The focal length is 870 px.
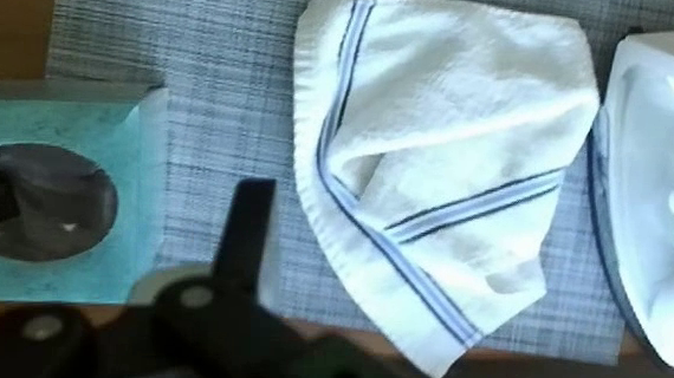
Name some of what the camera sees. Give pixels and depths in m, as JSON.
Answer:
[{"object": "white iron", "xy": [671, 173], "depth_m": 0.580}, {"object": "teal tissue box", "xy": [140, 148], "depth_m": 0.495}]

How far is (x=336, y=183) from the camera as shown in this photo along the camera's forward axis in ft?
2.008

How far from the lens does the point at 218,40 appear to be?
59.9 centimetres

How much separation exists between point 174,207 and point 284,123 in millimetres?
97

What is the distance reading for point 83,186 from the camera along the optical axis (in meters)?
0.513

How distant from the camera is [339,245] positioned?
2.042 feet

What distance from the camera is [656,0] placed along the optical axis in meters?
0.609

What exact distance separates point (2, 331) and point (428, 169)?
1.657 ft

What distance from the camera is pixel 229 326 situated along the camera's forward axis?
0.113 meters

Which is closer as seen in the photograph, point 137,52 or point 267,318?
point 267,318

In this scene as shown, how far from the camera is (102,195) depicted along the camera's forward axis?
1.627 ft

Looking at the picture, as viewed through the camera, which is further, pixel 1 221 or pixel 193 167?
pixel 193 167

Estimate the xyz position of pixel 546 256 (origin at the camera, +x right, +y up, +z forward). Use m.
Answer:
(0.153, -0.049, 0.638)

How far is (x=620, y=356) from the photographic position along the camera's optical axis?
0.655 meters

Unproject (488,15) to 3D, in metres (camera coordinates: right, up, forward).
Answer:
(0.106, 0.121, 0.595)

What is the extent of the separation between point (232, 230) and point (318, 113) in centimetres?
46.2

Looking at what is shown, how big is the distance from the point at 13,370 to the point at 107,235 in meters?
0.397

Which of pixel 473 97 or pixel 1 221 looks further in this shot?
pixel 473 97
